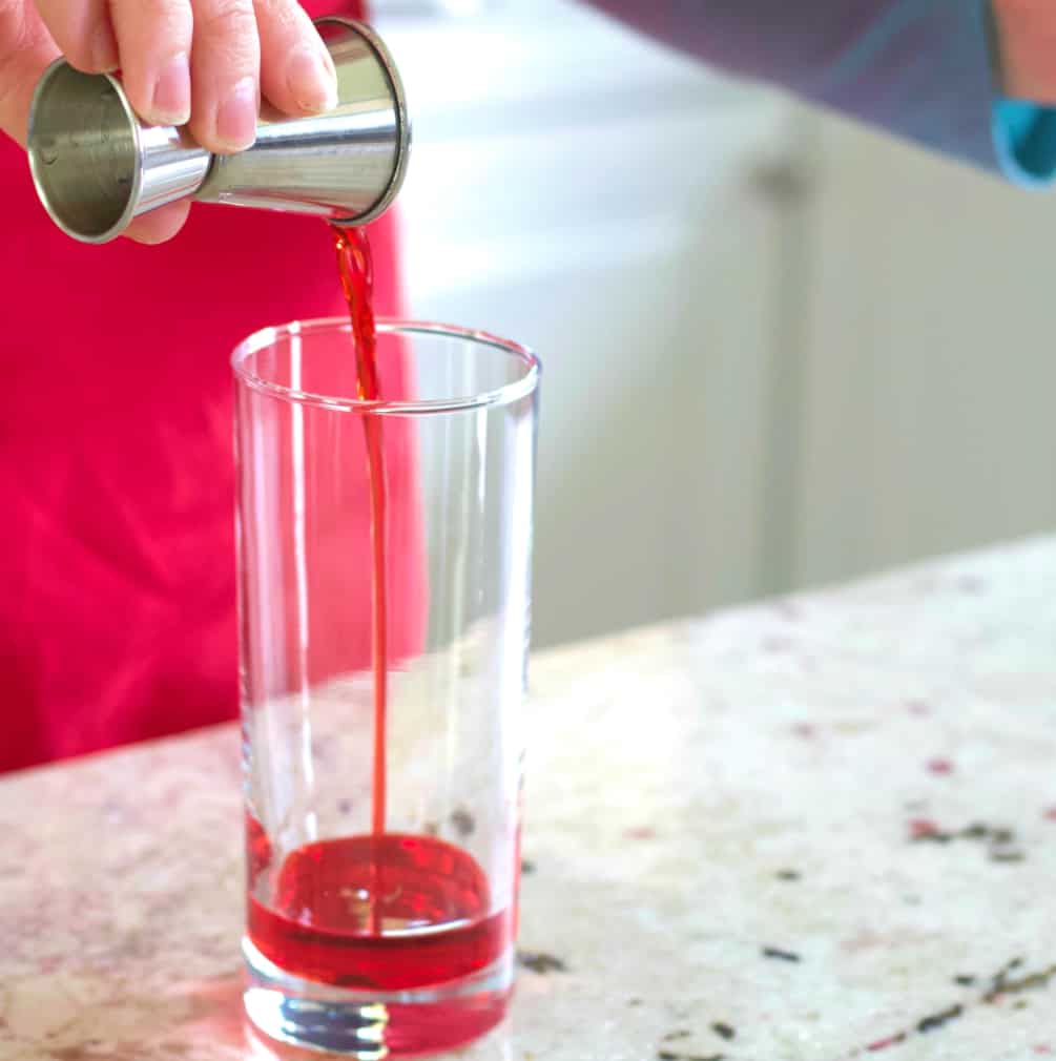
1. How much does the glass rim at (382, 404) measure along its longest side, in meters? Tell me briefly.
0.064 meters end to end.
2. What's your best estimate of how long the jigger rim at (399, 117) is, in meters? Tell me briefly.
I'd put the jigger rim at (399, 117) at 0.038 meters.
3. Width of the stainless steel jigger at (176, 168) please. Report lengths in meters. Tell me briefly.
Looks like 0.040 meters.
4. Along the viewing direction, how far away is the stainless steel jigger at (176, 168), in meters? Tell me briefly.
Looks like 0.510 meters.
5. The stainless steel jigger at (176, 168), length end to end, in meters? Tell me briefly.
0.074 meters, roughly.
